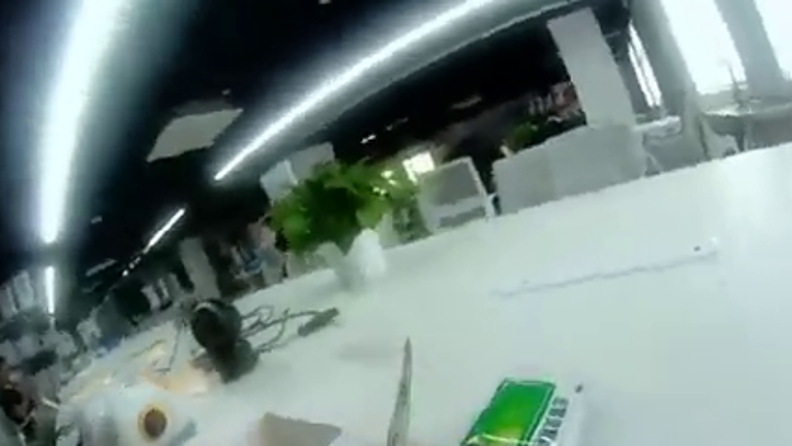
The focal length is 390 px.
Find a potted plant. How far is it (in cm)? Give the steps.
Location: (328, 218)
Endpoints: (311, 254), (388, 186)
Apparent size = √((388 − 311)² + (254 − 186)²) = 103 px
True size ≈ 24.6 cm
Depth = focal length × true size ÷ apparent size = 390 × 24.6 ÷ 103 = 93.1 cm
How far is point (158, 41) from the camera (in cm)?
202.7
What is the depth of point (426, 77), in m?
4.339
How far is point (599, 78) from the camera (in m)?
3.622
